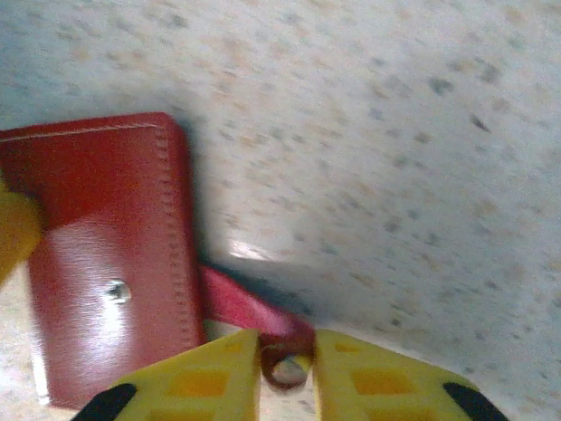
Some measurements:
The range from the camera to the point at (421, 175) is 0.08 m.
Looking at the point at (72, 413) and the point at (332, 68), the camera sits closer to the point at (332, 68).
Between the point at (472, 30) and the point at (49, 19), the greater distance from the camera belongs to the point at (49, 19).
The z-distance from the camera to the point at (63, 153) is 0.11 m.
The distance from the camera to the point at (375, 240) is 0.09 m.
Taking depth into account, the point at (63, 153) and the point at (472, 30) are 0.11 m apart.
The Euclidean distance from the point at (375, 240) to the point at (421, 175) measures 0.02 m.
